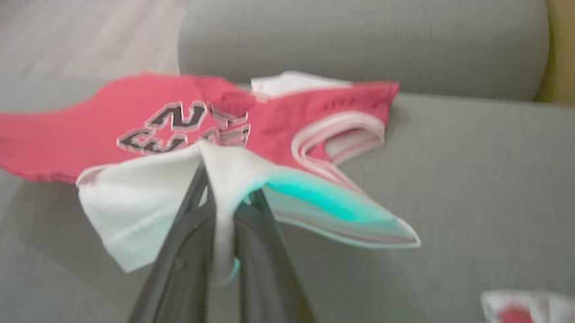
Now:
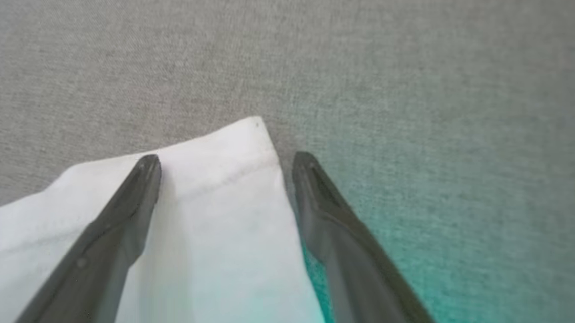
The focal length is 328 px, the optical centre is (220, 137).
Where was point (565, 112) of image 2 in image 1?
[404, 182]
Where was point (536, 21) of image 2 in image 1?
[403, 150]
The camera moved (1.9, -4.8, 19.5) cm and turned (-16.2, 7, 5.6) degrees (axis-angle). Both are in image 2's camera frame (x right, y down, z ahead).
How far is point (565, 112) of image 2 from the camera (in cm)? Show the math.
Match in image 1: (404, 182)
Lens distortion: too large to triangulate
Estimated depth ≈ 9.0 cm
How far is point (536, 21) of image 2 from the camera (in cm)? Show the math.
Match in image 1: (403, 150)
Lens distortion: too large to triangulate
Estimated depth ≈ 10.5 cm
